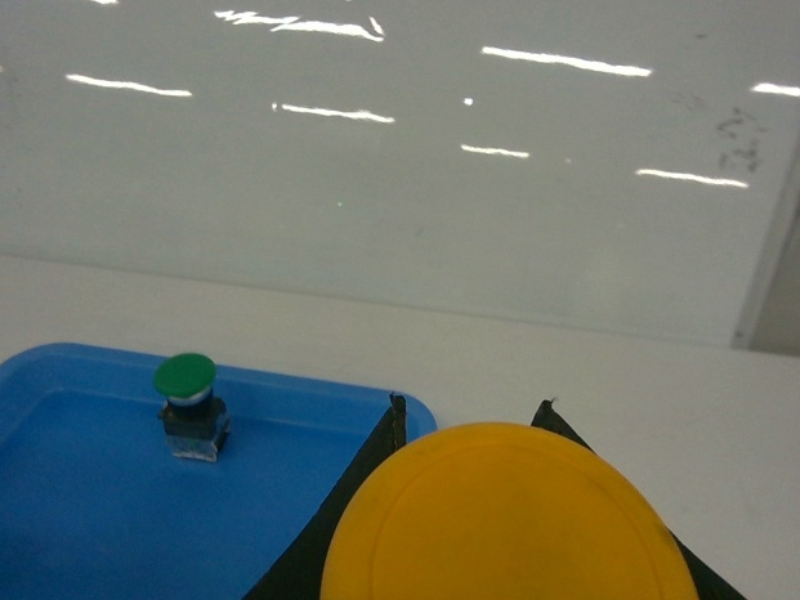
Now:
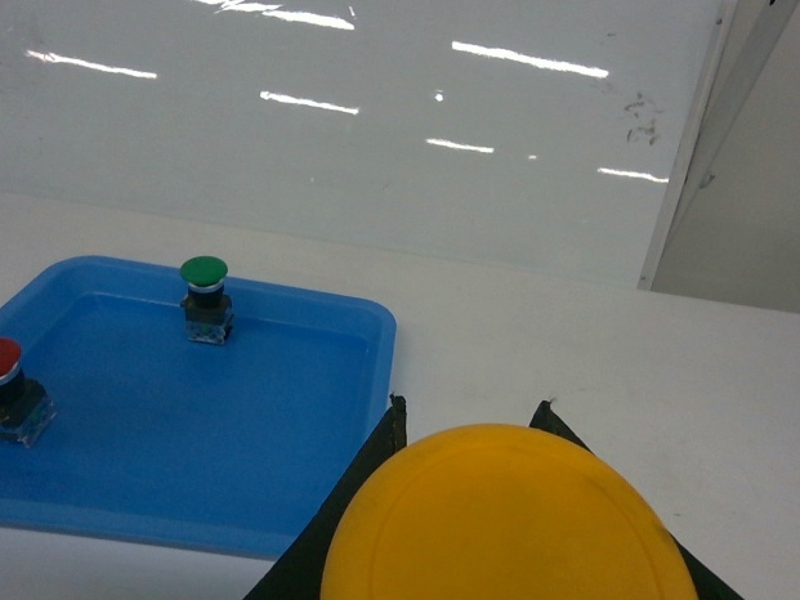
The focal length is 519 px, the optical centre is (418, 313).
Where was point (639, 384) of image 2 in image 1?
[758, 494]
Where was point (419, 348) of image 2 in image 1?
hidden
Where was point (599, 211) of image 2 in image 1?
[683, 254]
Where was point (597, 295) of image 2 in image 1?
[683, 359]
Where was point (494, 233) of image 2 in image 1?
[551, 284]
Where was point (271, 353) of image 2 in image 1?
[276, 470]
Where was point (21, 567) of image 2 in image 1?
out of view
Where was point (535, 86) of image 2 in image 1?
[602, 105]
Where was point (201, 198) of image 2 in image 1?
[202, 253]
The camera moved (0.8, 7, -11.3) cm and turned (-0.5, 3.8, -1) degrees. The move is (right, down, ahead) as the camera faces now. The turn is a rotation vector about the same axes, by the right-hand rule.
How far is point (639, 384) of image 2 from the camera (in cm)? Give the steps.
Match in image 1: (758, 494)
Lens distortion: small
Corrected for the turn = (758, 494) rotated by (0.5, -3.8, 1) degrees = (707, 487)
Parallax in y = 487 − 384 = 103 px
Pixels from centre = 487 − 313 = 174 px
Depth = (focal length × move down − pixels from centre × move ahead) ÷ parallax = (519 × 7 − 174 × (-11.3)) ÷ 103 = (3633 − (-1966.2)) ÷ 103 = 5599.2 ÷ 103 = 54.4 cm
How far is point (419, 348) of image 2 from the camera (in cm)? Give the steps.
Match in image 1: hidden, so can't triangulate
Estimated depth ≈ 51.7 cm
